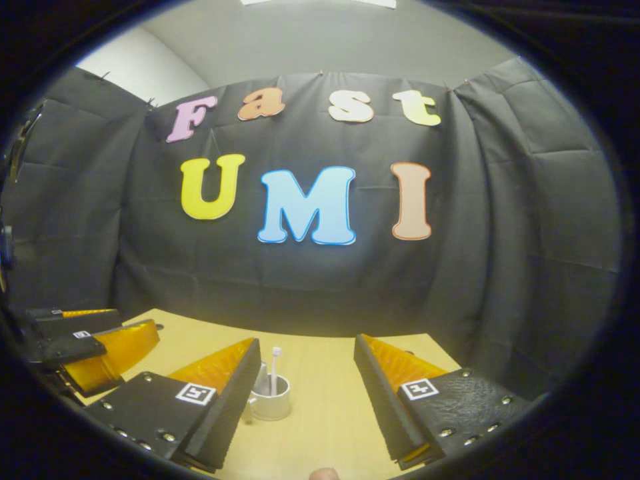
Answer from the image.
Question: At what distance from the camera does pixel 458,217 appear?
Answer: 70.9 centimetres

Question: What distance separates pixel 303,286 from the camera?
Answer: 77.2 centimetres

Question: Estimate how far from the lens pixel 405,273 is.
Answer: 74.9 centimetres

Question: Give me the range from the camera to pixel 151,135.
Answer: 85.6 centimetres

